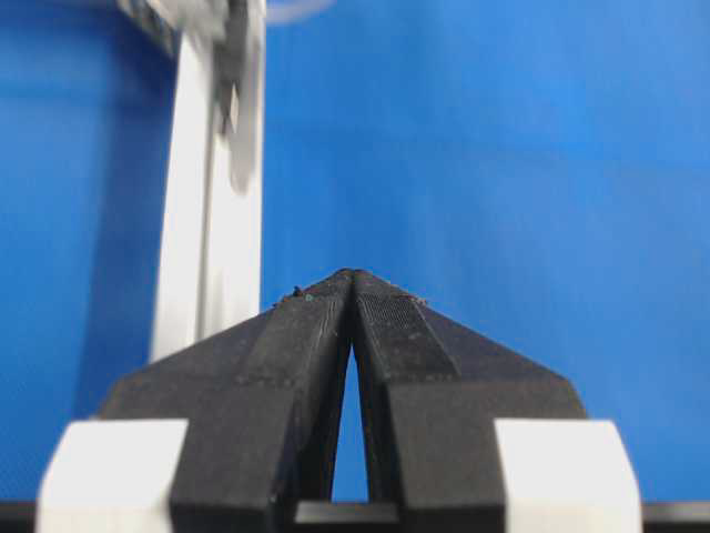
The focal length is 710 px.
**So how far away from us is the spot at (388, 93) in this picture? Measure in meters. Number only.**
0.30

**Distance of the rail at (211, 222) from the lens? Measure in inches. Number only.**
8

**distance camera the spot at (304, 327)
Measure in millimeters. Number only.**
102

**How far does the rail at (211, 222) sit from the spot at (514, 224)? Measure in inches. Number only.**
4

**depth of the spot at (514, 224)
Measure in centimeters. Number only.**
26

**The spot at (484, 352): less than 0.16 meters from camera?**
yes

